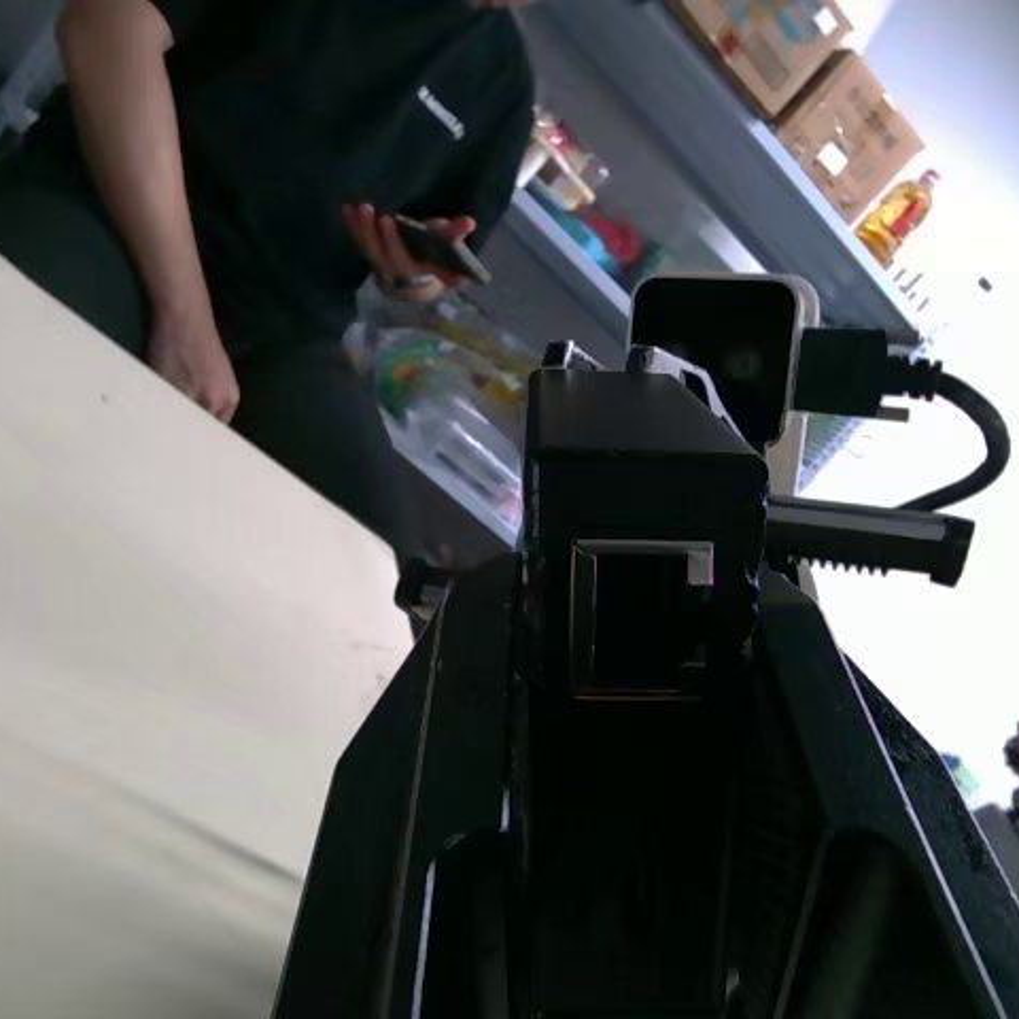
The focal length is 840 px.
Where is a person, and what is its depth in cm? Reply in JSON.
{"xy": [274, 192], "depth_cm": 92.5}
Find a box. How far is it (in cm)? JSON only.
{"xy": [845, 132], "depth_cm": 142.9}
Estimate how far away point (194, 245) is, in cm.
86.2
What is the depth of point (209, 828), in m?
0.288
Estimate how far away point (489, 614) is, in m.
0.088
